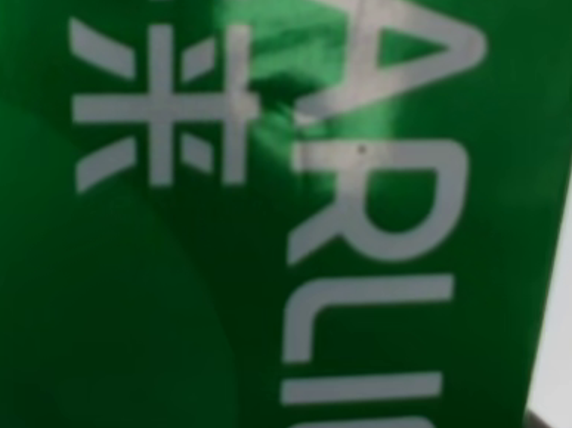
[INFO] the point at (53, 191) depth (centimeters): 6.8
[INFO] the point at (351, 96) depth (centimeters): 7.0
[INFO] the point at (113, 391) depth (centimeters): 7.5
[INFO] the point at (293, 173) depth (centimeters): 7.1
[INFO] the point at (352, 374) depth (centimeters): 7.8
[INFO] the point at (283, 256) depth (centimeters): 7.3
